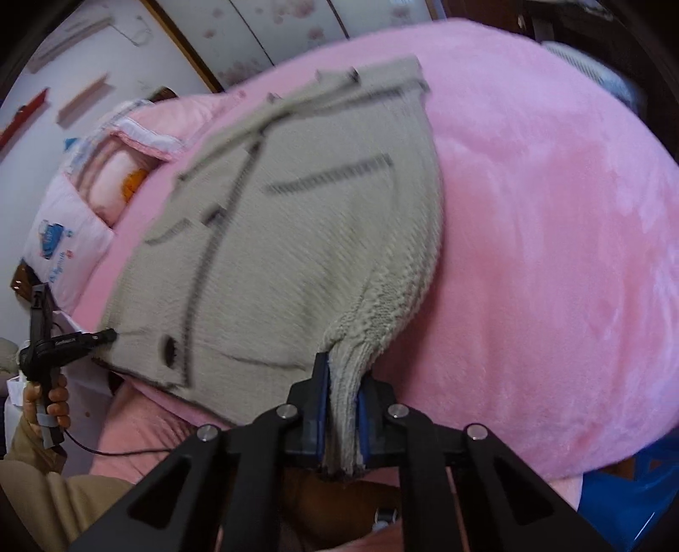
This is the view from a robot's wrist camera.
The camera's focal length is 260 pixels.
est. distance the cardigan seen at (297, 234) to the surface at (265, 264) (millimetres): 33
